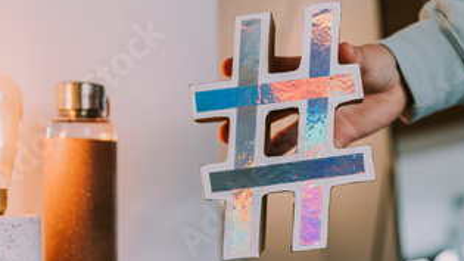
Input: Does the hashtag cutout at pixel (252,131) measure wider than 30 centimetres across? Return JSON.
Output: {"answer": false}
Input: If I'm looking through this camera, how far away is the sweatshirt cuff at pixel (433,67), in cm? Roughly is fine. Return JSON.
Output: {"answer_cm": 109}
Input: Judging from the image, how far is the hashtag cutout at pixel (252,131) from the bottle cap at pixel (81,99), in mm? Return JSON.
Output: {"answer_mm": 240}
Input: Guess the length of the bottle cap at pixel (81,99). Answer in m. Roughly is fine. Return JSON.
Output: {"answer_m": 0.05}
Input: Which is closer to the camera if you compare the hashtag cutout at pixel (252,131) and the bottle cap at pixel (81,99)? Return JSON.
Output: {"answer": "hashtag cutout"}
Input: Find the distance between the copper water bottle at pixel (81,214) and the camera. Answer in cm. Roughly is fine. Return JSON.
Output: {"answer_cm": 106}
